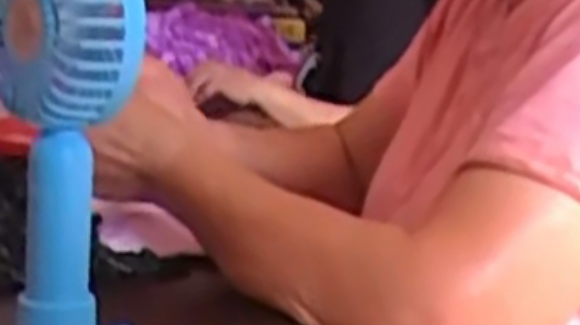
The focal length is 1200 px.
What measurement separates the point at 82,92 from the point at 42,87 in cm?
3.7

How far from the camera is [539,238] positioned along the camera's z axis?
27.54 inches

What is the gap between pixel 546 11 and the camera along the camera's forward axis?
840 millimetres

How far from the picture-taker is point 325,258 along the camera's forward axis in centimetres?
69.3

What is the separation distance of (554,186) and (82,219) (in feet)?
0.902

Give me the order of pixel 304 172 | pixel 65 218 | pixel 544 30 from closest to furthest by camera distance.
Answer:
pixel 65 218 < pixel 544 30 < pixel 304 172

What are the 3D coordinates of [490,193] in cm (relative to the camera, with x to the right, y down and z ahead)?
(11.9, 1.9, 70.6)

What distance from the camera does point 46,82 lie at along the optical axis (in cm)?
59.8

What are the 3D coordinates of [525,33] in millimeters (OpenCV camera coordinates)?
(171, -94, 868)

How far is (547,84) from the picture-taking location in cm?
73.7

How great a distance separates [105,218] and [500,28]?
1.100 feet

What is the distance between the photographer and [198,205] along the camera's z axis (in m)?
0.808

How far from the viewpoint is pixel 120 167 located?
0.852 m

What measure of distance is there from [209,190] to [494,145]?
196mm

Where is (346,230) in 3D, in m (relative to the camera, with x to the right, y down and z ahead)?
(0.034, 0.041, 0.718)

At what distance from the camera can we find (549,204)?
2.310ft

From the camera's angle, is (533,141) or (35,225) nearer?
(35,225)

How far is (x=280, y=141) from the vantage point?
109.8 cm

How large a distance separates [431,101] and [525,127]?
0.247 meters

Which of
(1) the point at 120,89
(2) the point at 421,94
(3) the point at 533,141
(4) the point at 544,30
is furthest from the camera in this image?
(2) the point at 421,94

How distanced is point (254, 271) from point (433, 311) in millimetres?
128

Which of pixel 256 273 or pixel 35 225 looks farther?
pixel 256 273

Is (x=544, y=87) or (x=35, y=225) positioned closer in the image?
(x=35, y=225)
